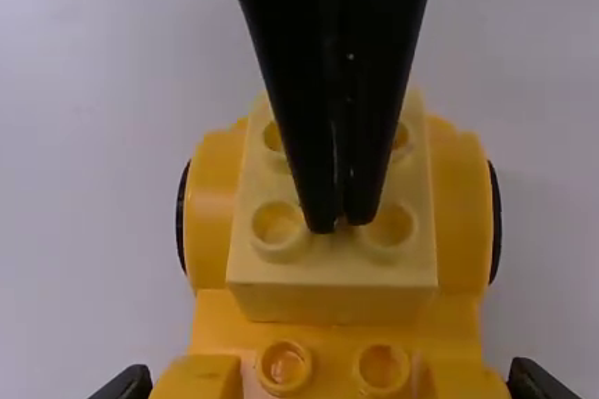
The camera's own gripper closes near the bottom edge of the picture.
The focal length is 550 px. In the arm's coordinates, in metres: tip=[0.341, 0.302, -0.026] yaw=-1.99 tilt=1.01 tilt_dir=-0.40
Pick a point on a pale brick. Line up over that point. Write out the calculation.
Pale brick: at (333, 272)
Going straight down, the gripper lands at: (331, 395)
Error right in the image ≈ 0.001 m
Error up in the image ≈ 0.013 m
Image right, in the arm's axes = (cos(yaw), sin(yaw)) = (cos(-1.99), sin(-1.99)) = (-0.407, -0.913)
Image up, in the arm's axes = (-sin(yaw), cos(yaw)) = (0.913, -0.407)
Move = error right × image right + error up × image up = 0.001 × (-0.407, -0.913) + 0.013 × (0.913, -0.407) = (0.011, -0.006) m
Target = tip + move = (0.341, 0.302) + (0.011, -0.006) = (0.352, 0.296) m
Distance to move = √(0.011² + (-0.006)²) = 0.013 m
Lined up to begin with (within 0.02 m)? 0.013 < 0.02, so yes
